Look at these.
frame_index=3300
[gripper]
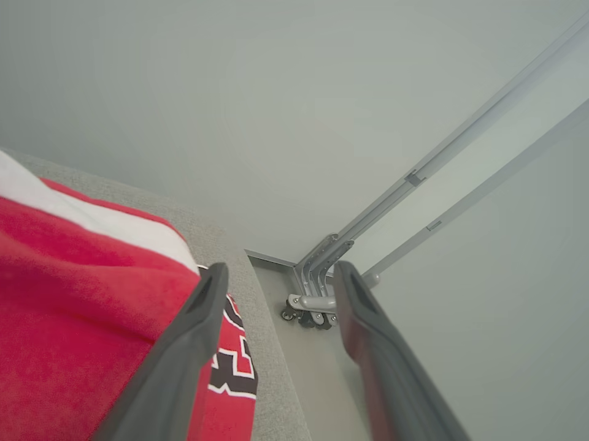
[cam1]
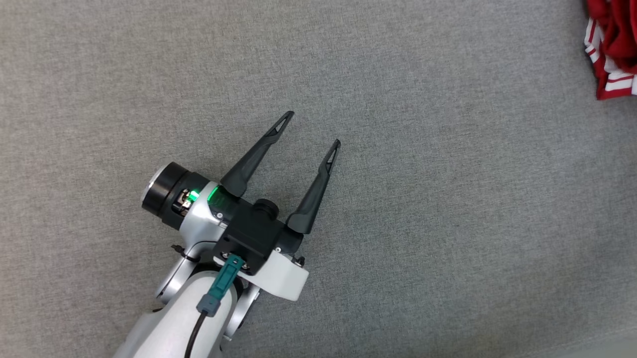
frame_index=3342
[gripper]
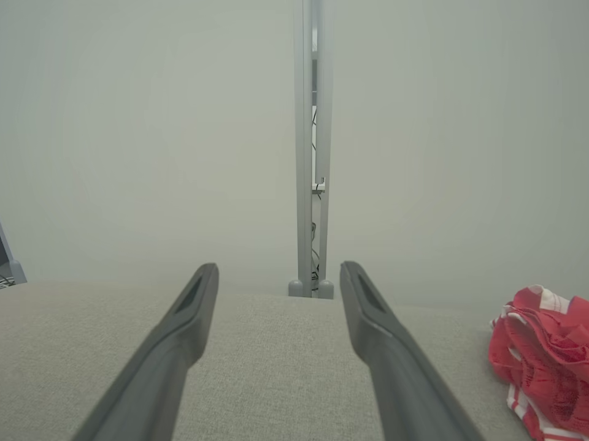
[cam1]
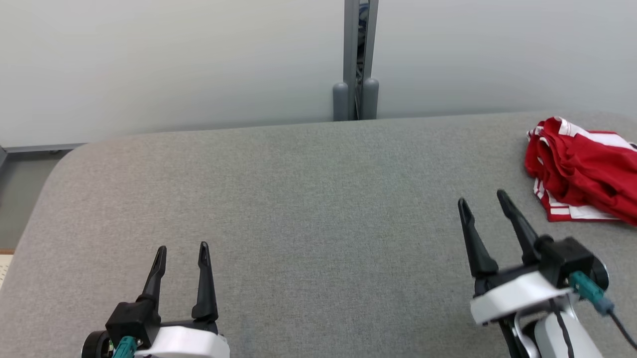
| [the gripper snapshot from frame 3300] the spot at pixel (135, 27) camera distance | 39.5 centimetres |
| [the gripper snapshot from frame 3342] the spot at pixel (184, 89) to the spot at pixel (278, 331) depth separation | 32.4 centimetres |
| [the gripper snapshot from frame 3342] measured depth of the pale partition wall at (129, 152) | 74.4 centimetres |
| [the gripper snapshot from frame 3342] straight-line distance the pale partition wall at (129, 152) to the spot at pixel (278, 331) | 62.9 centimetres |
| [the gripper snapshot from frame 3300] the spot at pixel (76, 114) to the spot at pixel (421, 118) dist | 60.1 centimetres |
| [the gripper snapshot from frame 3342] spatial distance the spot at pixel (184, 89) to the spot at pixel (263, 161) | 23.6 centimetres |
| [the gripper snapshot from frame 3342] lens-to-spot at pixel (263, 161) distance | 70.2 centimetres |
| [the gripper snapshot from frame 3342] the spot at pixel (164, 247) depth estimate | 80.6 centimetres |
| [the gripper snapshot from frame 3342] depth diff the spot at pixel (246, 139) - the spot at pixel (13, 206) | -15.1 centimetres |
